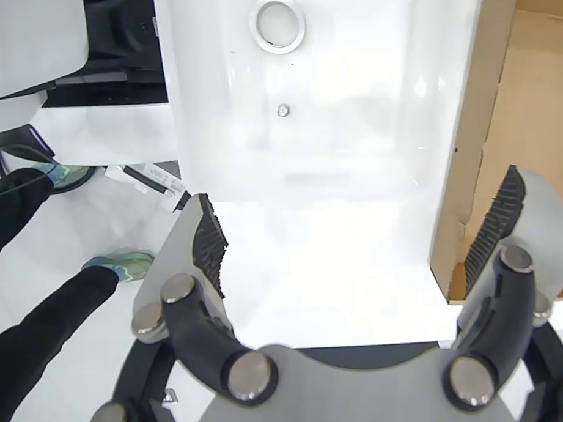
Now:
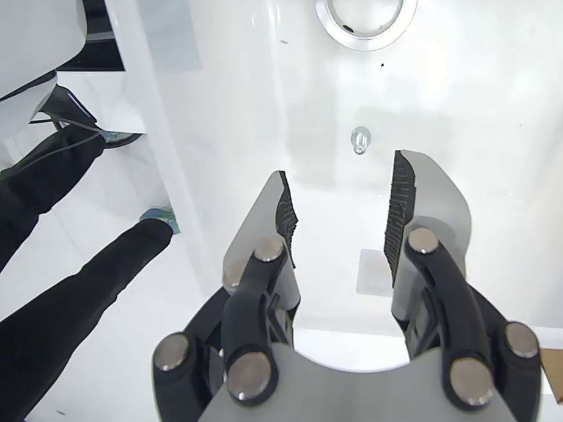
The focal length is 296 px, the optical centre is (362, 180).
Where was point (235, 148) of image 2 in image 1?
[198, 122]
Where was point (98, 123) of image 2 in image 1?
[55, 157]
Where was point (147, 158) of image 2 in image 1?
[95, 203]
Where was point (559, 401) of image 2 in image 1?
[448, 298]
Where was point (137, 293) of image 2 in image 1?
[74, 358]
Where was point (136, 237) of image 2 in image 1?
[80, 285]
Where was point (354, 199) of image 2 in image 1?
[283, 157]
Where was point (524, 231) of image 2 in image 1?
[402, 172]
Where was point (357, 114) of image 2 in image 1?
[279, 94]
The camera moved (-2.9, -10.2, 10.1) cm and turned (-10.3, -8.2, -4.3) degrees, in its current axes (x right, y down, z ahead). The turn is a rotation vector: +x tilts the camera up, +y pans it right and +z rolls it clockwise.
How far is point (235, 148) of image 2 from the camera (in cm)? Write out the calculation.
In image 1: (198, 122)
Lens distortion: small
With the camera's turn undone = (198, 122) rotated by (10.3, 8.2, 4.3) degrees = (249, 59)
Parallax in y = 59 - 148 = -89 px
Pixels from centre = 59 - 180 = -121 px
Depth = (focal length * move down - pixels from centre * move ahead) / parallax = (296 * (-10.2) - (-121) * 10.1) / (-89) = (-3019.2 - (-1222.1)) / (-89) = -1797.1 / (-89) = 20.2 cm
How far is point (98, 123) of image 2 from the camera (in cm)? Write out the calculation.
In image 1: (55, 157)
Lens distortion: too large to triangulate
Estimated depth: about 59.2 cm
